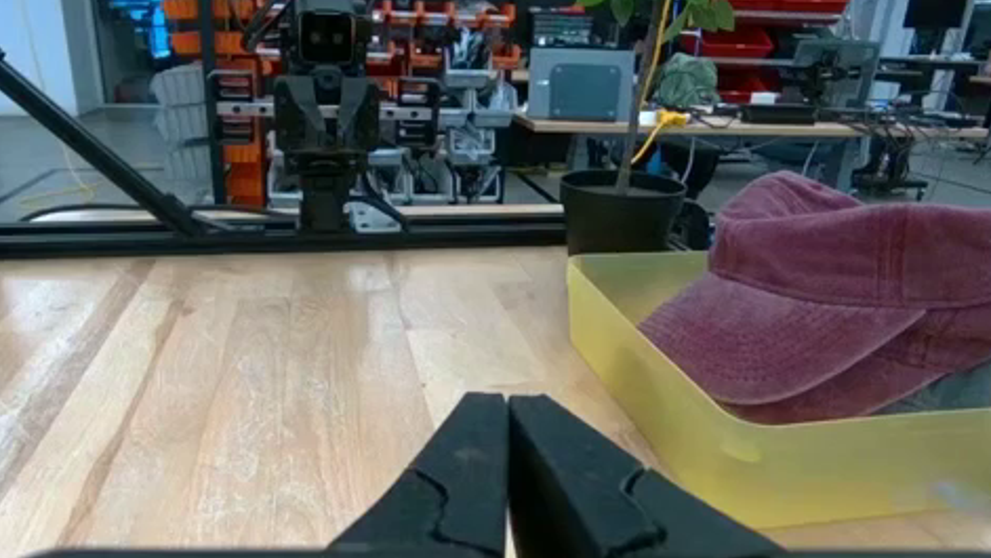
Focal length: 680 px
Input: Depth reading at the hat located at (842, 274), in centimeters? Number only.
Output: 37.1
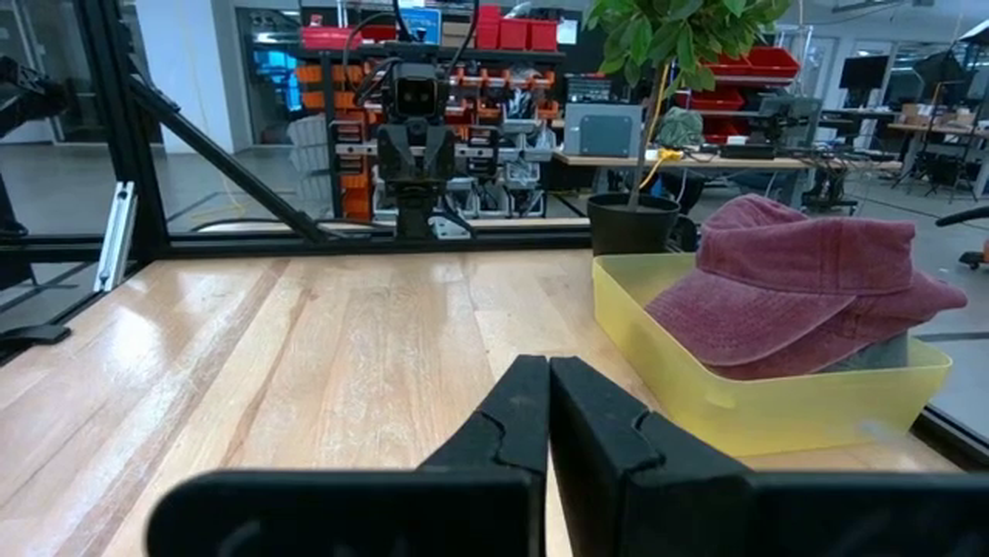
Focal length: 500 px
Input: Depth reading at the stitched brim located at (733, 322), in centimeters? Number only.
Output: 38.3
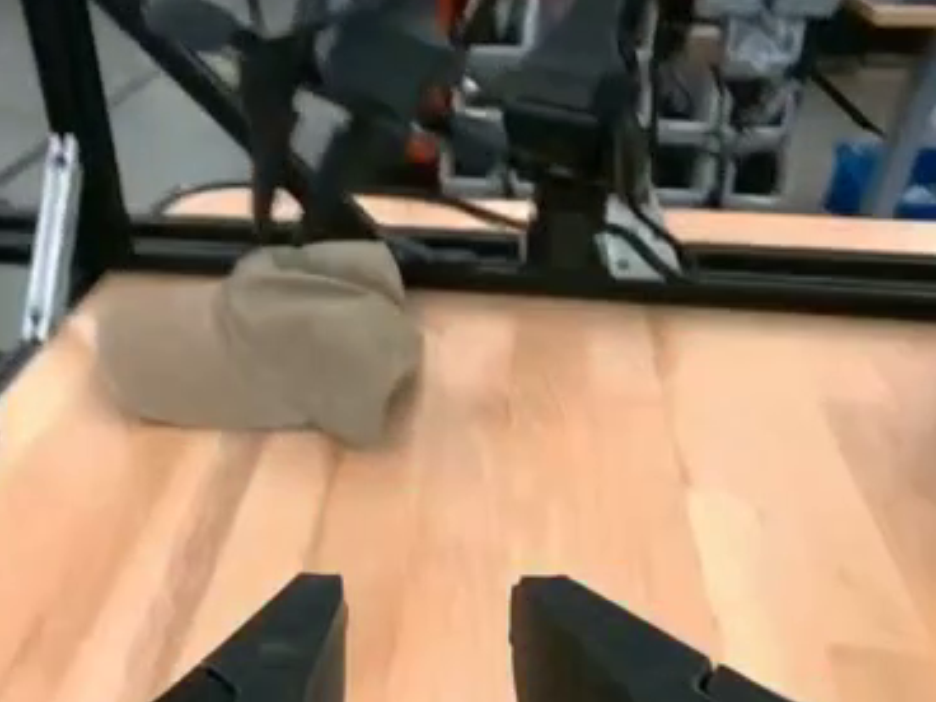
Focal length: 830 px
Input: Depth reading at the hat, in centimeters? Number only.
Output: 47.9
